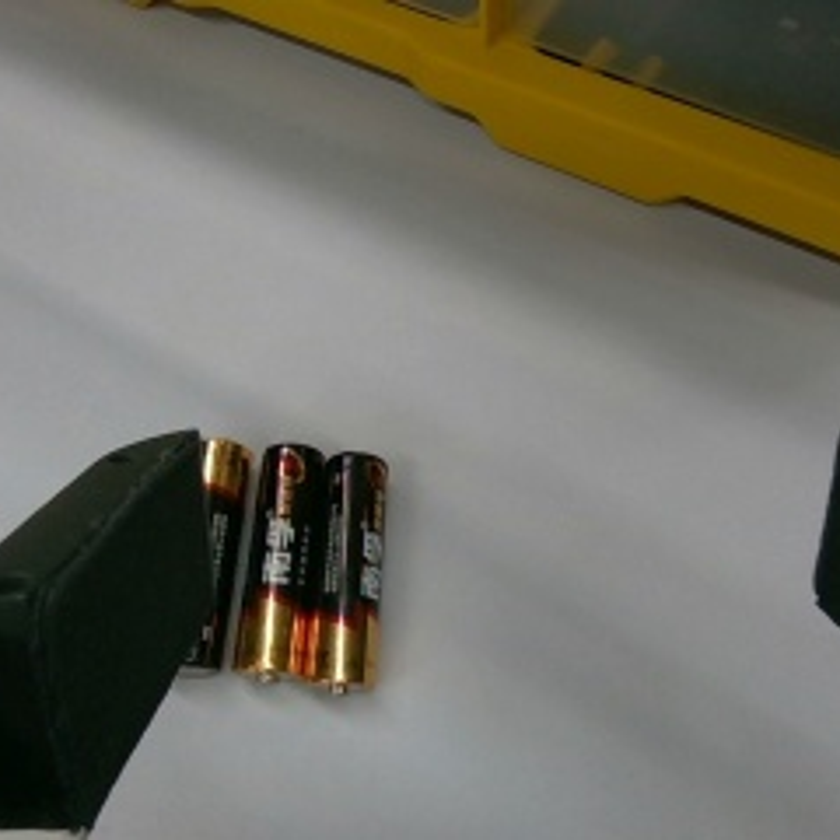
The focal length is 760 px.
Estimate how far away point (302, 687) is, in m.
0.15
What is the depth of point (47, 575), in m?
0.06
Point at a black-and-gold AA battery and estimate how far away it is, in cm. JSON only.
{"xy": [341, 656], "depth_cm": 14.8}
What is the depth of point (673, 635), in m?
0.16
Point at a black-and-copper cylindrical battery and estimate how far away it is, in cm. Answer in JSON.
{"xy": [288, 491], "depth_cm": 16.2}
